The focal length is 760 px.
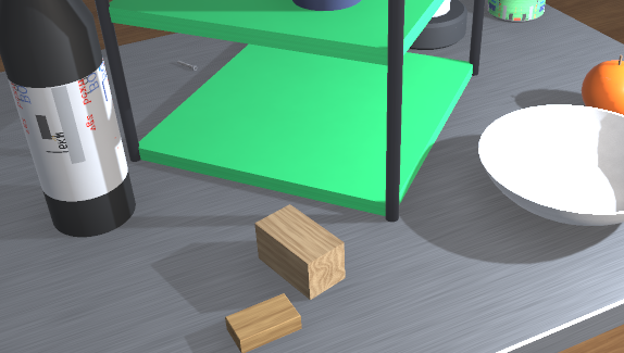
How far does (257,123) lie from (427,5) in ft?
0.757

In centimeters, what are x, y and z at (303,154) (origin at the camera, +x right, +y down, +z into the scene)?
(-0.8, -2.1, 73.7)

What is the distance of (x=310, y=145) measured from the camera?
2.463 feet

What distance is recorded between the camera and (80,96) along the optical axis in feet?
1.966

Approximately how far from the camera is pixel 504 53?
924mm

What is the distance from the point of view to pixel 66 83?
1.927ft

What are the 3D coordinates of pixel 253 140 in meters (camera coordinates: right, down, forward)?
(-0.059, -0.036, 0.762)

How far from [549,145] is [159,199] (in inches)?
14.87

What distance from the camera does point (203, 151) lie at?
750mm

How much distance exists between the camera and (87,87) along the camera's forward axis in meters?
0.601

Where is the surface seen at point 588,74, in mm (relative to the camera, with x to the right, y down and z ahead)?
(285, -105, 780)

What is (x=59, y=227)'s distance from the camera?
67.5 cm

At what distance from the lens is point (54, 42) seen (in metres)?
0.567

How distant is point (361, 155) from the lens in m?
0.731
